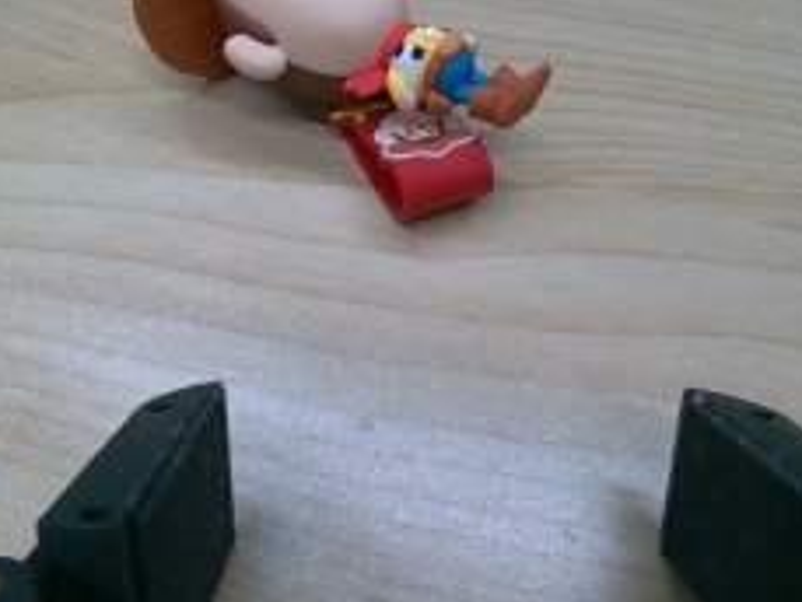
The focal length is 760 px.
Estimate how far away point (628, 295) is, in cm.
12.7
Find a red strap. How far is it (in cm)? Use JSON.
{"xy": [422, 155], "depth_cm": 12.4}
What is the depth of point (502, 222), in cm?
13.4
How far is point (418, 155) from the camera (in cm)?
12.4
